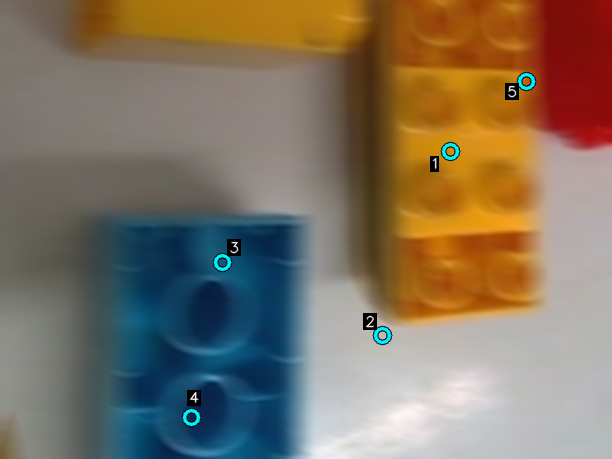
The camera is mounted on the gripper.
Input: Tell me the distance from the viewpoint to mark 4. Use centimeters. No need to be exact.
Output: 16 centimeters from the camera.
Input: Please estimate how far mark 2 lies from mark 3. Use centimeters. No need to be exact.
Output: ~5 centimeters
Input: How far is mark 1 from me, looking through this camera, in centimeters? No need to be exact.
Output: Looks like 17 centimeters.
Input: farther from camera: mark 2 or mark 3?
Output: Mark 2 is farther.
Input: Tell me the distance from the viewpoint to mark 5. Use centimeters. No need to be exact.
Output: Around 18 centimeters.
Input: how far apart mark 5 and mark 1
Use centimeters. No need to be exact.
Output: Somewhere around 2 centimeters.
